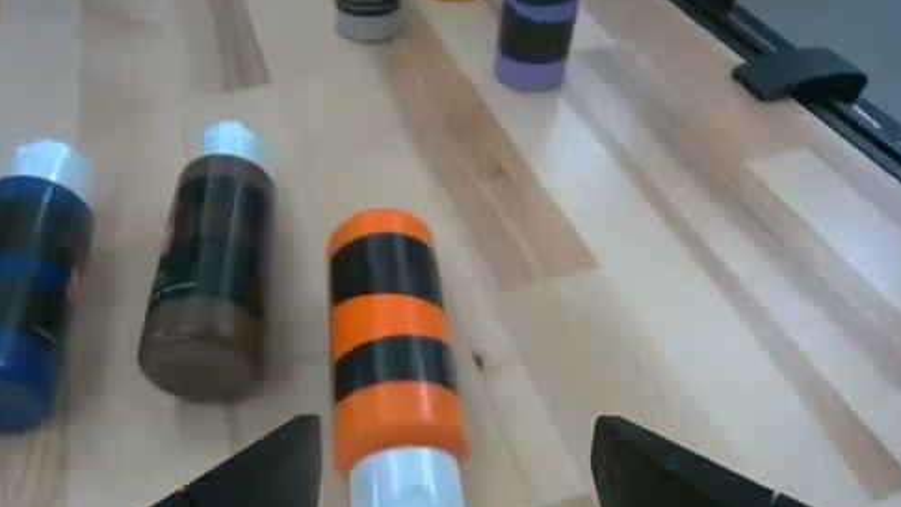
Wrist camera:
(1) With x increasing to the right across the image, is the x-coordinate of the orange bottle at (394, 376) less than that of the blue bottle at (4, 320)?
Solution: no
(2) Horizontally speaking, is the orange bottle at (394, 376) between the small purple bottle at (535, 41) and the right edge of the image?
Solution: no
(3) To find the blue bottle at (4, 320) in the image after spotting the small purple bottle at (535, 41), should I look left or right?
Solution: left
(4) Subtracting the camera distance of the small purple bottle at (535, 41) from that of the brown bottle at (208, 301), is the result positive or negative?
Solution: negative
